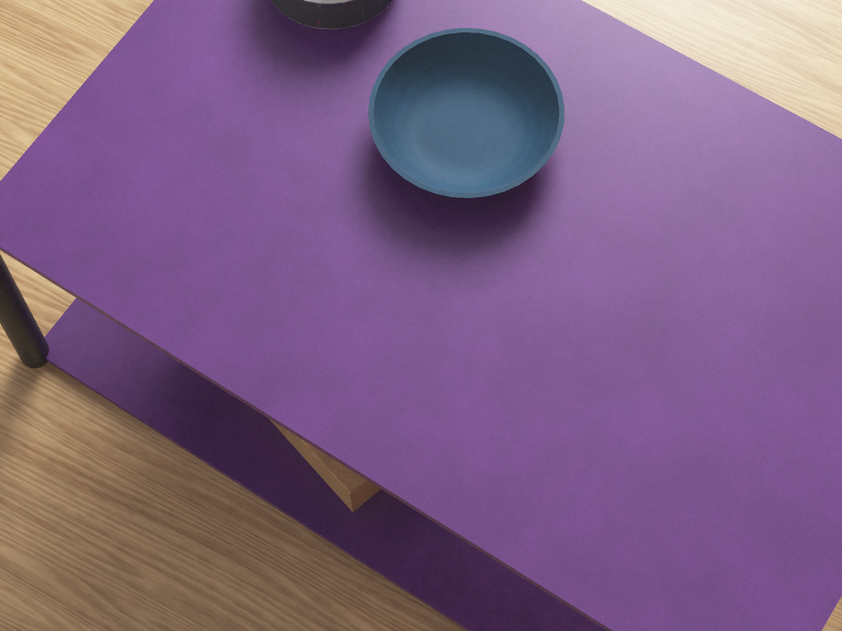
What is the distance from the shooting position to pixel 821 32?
1255mm

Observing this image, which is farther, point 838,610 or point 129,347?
point 129,347

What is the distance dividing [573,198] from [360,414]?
174 millimetres

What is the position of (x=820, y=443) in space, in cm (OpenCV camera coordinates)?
(21.0, 6.7, 93.0)

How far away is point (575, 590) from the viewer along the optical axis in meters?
0.900

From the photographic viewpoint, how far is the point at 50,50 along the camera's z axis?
1258 millimetres

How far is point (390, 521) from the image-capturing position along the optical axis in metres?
1.106

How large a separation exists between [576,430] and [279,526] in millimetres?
257

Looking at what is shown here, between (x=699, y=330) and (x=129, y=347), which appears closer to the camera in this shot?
(x=699, y=330)

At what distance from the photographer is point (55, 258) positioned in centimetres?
98.0

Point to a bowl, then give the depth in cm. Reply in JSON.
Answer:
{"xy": [466, 112], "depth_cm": 101.0}

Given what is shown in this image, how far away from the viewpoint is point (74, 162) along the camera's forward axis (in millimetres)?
1005

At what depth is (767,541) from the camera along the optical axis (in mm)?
909

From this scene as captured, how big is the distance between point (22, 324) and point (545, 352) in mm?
347

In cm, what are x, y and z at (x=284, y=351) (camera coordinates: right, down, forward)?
(-7.4, 2.0, 95.5)

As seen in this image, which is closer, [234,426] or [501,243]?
[501,243]

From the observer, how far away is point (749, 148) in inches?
39.46

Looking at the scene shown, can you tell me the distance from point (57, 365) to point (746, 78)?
51.3cm
